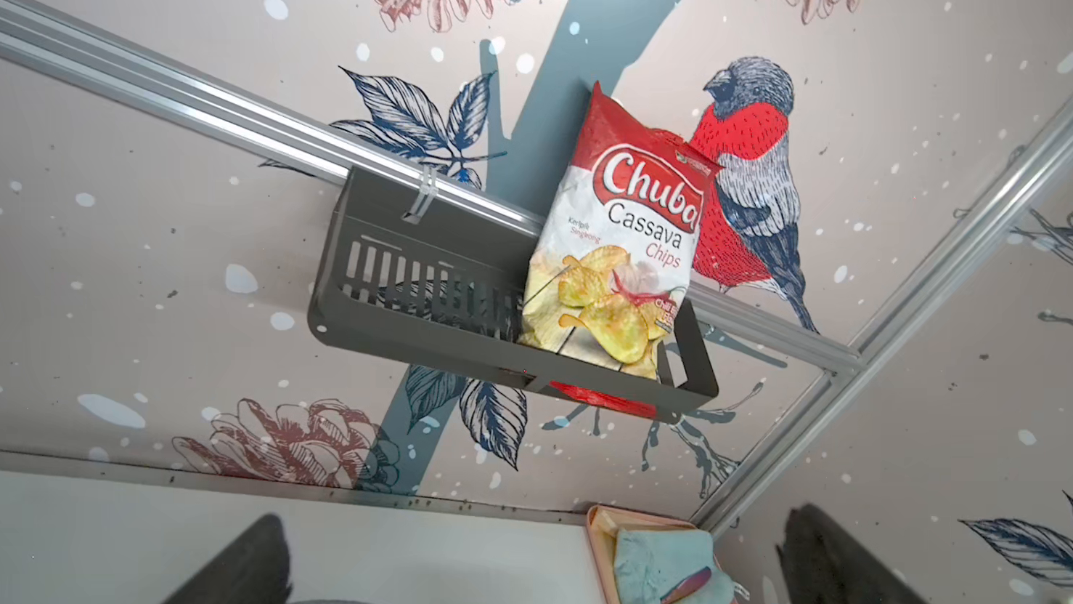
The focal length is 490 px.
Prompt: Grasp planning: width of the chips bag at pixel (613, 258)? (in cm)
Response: approx. 15.5 centimetres

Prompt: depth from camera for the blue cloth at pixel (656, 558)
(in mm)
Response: approx. 784 millimetres

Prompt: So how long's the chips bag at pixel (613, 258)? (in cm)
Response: approx. 22.5 centimetres

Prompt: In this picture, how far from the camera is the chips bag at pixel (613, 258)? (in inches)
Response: approx. 18.5 inches

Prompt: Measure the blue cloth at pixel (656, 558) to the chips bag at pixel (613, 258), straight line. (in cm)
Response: approx. 56.3 centimetres

